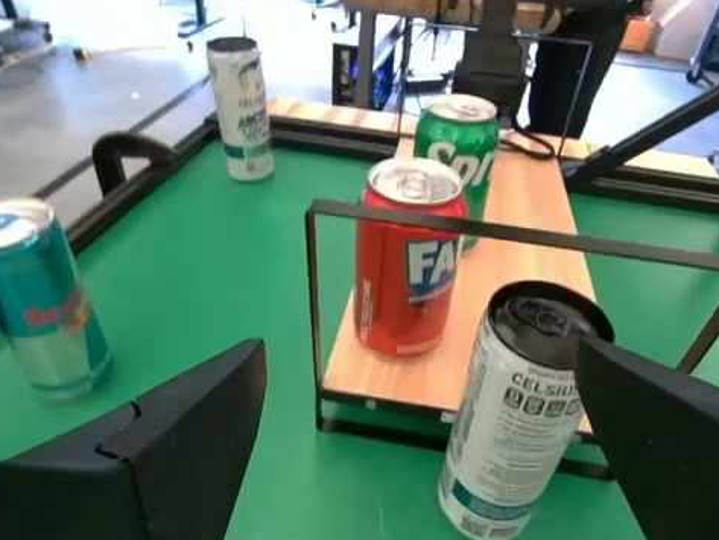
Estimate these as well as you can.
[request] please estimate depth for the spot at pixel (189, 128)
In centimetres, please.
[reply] approximately 253.2 cm
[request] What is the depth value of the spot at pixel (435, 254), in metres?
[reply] approximately 0.273 m
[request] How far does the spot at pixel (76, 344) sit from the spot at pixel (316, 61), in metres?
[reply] approximately 3.305 m
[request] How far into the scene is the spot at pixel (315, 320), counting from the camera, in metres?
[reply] approximately 0.272 m
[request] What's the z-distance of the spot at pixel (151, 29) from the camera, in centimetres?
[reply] approximately 382.1 cm
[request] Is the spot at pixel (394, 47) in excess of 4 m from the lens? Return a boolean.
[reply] false
